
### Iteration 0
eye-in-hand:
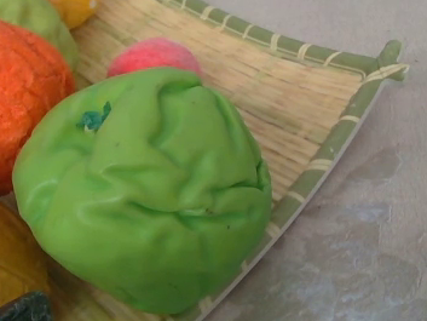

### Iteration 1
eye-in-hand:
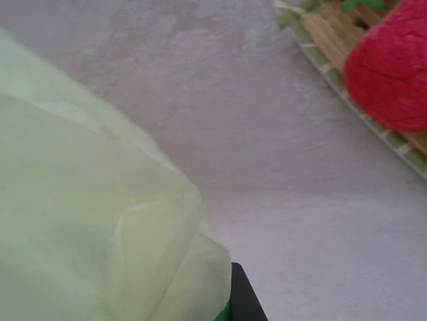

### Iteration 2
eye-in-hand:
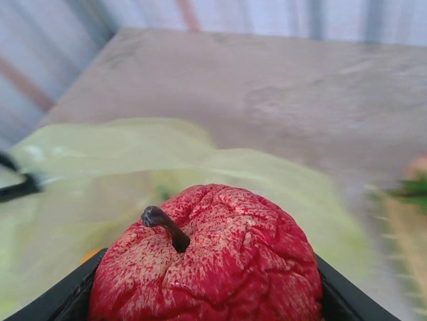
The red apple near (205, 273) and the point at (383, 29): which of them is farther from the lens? point at (383, 29)
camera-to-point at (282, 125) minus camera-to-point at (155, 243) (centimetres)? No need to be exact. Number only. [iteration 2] 37
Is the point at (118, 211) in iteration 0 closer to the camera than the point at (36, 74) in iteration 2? Yes
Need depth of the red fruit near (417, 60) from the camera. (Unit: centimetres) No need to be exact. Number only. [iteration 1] 15
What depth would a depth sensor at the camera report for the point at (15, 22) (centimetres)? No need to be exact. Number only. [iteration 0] 20
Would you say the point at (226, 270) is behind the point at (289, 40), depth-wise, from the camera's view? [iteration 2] No
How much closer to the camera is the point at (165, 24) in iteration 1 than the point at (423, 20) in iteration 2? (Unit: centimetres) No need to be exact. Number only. 13
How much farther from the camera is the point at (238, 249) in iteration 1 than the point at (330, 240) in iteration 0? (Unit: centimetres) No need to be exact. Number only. 4
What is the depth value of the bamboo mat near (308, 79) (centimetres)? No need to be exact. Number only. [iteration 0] 21
